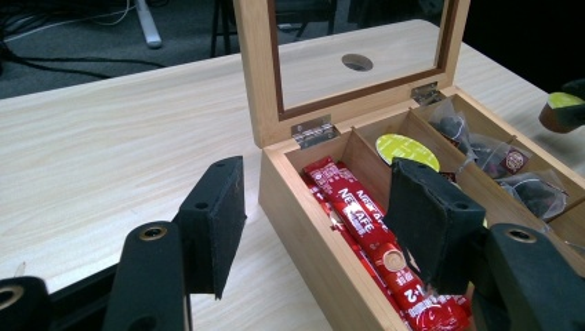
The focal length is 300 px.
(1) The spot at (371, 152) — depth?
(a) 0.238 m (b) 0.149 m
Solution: (a)
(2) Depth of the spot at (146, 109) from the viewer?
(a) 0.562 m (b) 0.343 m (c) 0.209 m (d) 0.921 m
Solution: (b)
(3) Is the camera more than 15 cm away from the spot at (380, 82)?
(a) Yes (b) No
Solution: (a)
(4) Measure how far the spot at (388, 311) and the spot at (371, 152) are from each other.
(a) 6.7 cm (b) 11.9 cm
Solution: (b)
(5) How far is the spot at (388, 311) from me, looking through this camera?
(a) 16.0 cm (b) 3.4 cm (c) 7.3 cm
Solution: (a)
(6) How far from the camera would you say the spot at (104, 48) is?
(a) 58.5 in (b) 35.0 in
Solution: (a)
